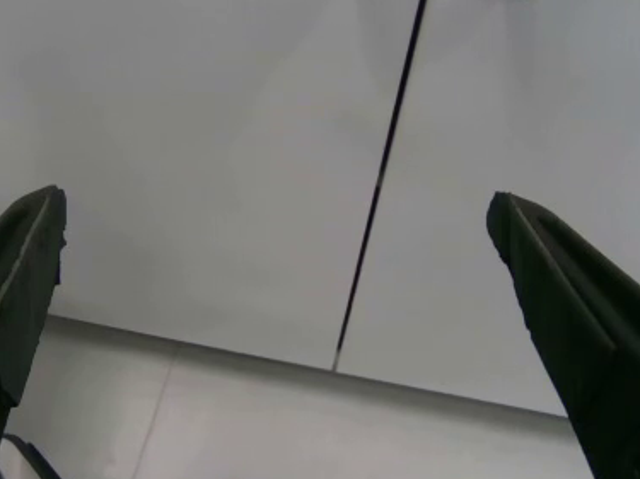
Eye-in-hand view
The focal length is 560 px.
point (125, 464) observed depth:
59 cm
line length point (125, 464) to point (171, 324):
16 cm
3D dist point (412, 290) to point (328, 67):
22 cm
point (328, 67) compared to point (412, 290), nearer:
point (328, 67)
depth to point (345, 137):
36 cm
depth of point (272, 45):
32 cm
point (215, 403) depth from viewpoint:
63 cm
